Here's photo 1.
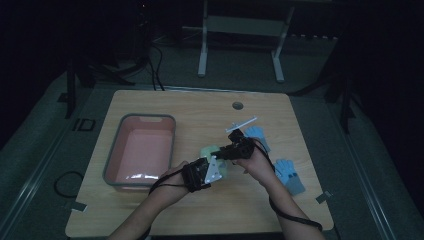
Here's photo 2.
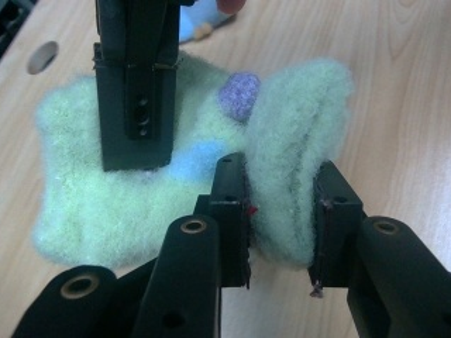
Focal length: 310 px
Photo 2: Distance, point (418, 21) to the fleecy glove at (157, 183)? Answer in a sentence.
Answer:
A string stretched from point (418, 21) to the fleecy glove at (157, 183) would measure 214 mm.
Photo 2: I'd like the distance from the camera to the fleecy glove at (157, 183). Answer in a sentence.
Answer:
The depth of the fleecy glove at (157, 183) is 97 mm.
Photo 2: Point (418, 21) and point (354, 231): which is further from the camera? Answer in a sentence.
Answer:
Ranking point (418, 21) and point (354, 231) by depth, the farther comes out as point (418, 21).
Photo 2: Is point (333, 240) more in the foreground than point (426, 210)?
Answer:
yes
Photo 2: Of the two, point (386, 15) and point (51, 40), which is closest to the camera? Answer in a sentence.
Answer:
Depth-wise, of point (386, 15) and point (51, 40), the nearer is point (386, 15).
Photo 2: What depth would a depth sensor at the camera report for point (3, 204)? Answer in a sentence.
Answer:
The distance from the camera to point (3, 204) is 308 mm.
